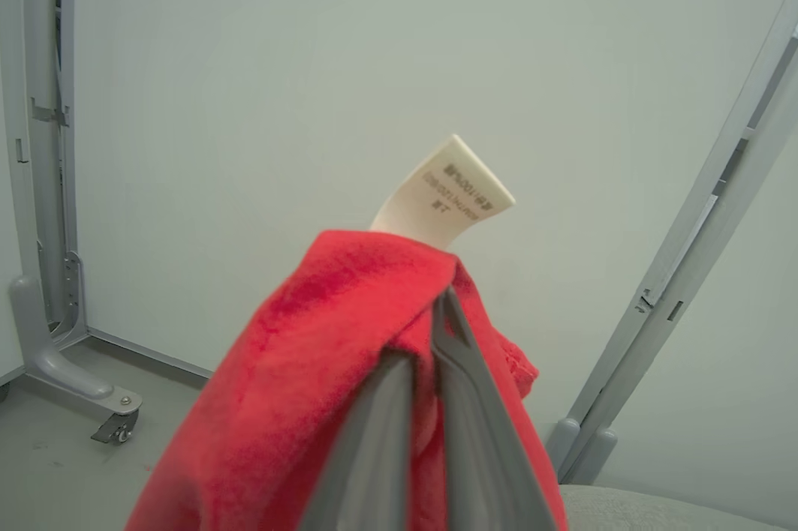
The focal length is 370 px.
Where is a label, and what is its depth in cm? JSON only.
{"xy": [452, 194], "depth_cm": 10.3}
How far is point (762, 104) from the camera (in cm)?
45.8
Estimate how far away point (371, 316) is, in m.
0.087
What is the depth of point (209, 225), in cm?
62.7
